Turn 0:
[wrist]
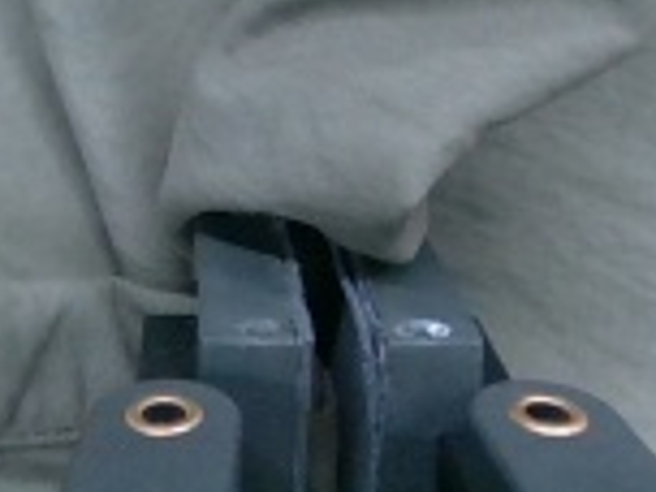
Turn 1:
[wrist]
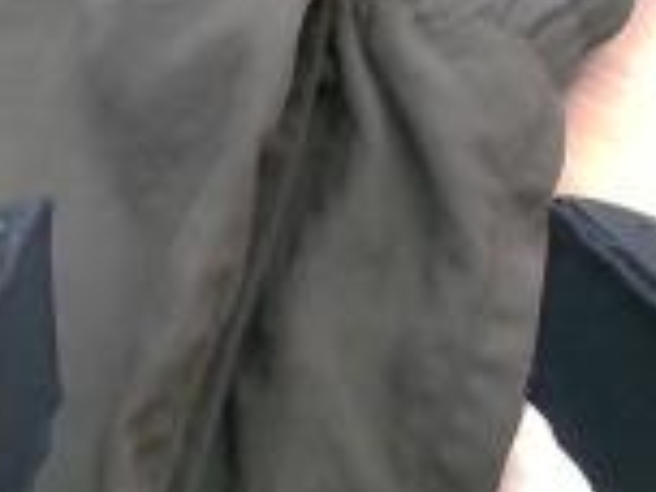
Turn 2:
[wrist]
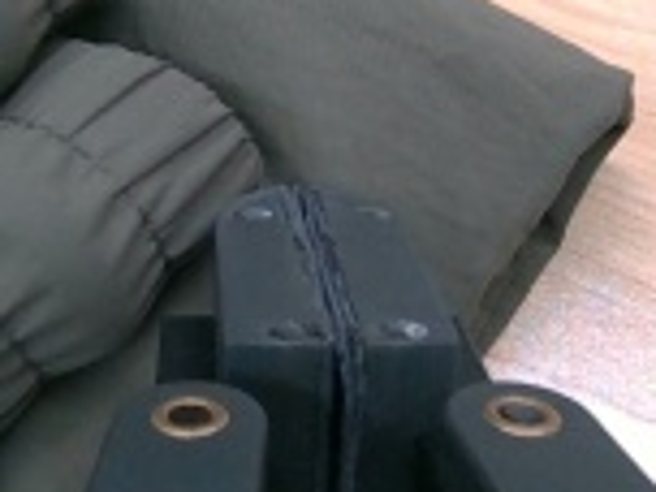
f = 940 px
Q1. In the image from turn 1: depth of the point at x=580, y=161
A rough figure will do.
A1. The camera is separated from the point at x=580, y=161 by 16 cm.

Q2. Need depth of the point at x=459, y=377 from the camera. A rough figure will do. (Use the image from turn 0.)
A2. The point at x=459, y=377 appears at a camera distance of 8 cm.

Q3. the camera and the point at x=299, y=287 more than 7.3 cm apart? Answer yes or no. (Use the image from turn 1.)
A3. Yes.

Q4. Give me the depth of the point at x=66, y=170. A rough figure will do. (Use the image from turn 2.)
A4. The estimated depth of the point at x=66, y=170 from the camera is 11 cm.

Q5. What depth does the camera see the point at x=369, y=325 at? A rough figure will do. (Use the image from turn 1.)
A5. The camera sees the point at x=369, y=325 at a depth of 11 cm.

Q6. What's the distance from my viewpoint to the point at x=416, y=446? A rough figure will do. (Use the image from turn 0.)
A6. The point at x=416, y=446 has a depth from the camera of 8 cm.

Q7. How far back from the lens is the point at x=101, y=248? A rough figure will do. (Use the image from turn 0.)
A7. In camera coordinates, the point at x=101, y=248 has a depth of 12 cm.

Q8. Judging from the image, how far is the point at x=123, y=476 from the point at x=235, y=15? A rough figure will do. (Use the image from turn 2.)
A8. The 3D distance between the point at x=123, y=476 and the point at x=235, y=15 comes to 7 cm.

